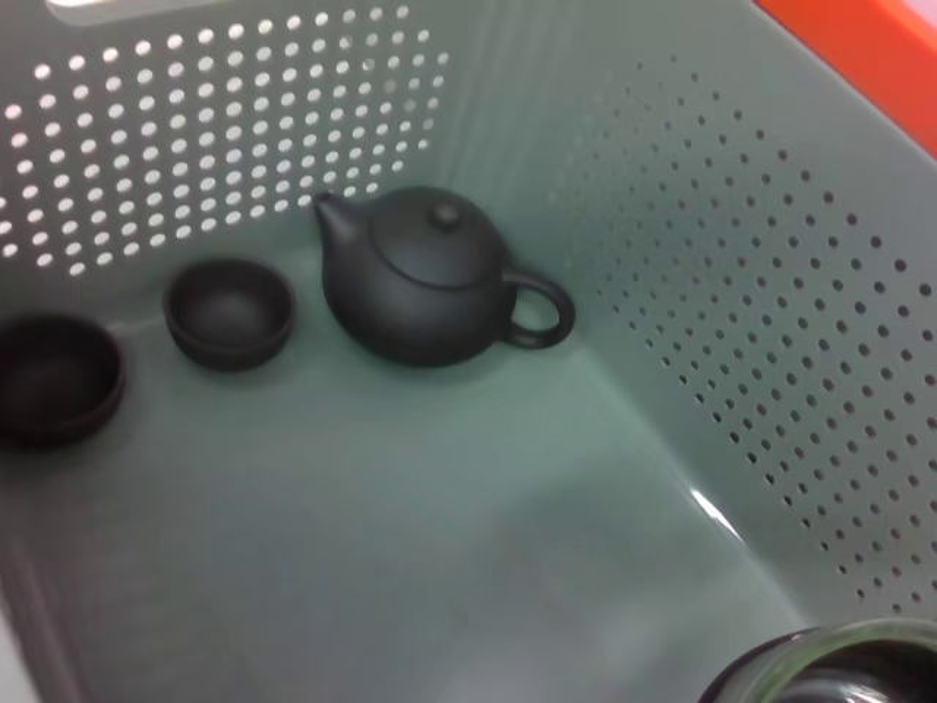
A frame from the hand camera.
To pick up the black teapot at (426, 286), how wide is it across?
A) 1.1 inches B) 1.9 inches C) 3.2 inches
C) 3.2 inches
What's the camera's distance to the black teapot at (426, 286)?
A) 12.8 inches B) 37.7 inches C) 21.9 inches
A) 12.8 inches
